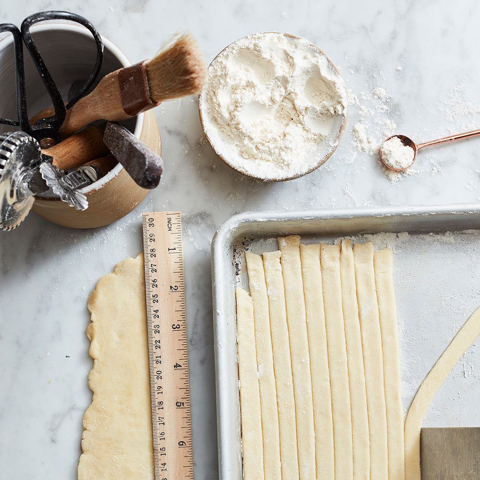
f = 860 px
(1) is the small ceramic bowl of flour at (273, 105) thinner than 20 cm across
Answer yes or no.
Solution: yes
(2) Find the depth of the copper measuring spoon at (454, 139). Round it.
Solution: Its depth is about 57 cm.
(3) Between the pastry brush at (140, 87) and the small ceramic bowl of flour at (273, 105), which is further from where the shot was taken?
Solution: The small ceramic bowl of flour, it's more distant.
